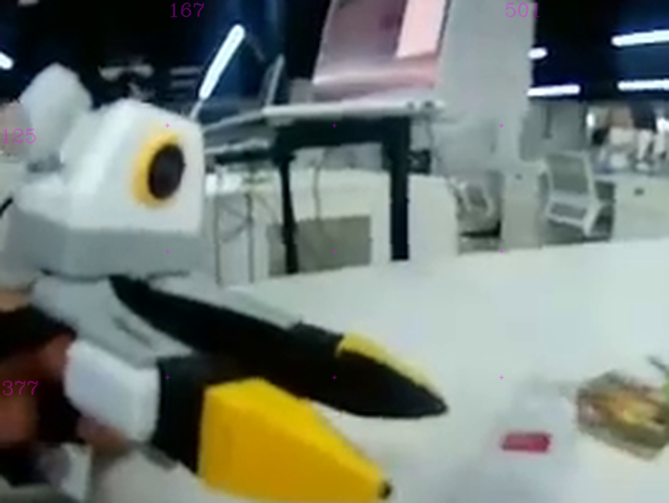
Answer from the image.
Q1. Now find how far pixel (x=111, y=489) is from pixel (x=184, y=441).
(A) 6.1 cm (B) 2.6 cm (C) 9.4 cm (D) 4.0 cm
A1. C

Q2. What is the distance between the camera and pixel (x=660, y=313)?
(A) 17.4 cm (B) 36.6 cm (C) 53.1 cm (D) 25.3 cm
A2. B

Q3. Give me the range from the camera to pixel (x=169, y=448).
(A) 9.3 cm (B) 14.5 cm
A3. B

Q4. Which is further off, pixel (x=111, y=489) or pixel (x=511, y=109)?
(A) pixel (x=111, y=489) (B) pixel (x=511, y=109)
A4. B

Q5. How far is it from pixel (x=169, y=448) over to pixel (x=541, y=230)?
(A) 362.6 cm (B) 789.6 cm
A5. A

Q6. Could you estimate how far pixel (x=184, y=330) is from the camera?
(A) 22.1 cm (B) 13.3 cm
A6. A

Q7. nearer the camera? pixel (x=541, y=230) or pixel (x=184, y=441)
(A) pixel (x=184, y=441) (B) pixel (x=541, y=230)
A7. A

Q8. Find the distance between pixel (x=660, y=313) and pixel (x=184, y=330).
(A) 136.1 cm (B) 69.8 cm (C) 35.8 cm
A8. C

